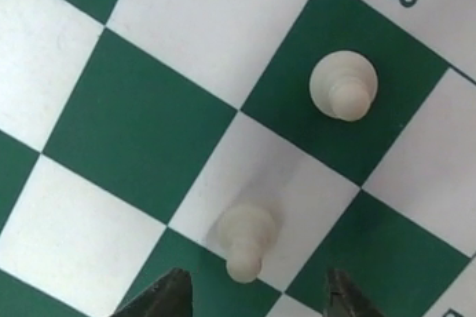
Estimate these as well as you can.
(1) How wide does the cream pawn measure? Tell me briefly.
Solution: The cream pawn: about 14 millimeters.
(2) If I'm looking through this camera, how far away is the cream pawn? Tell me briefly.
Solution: Roughly 157 millimeters from the viewpoint.
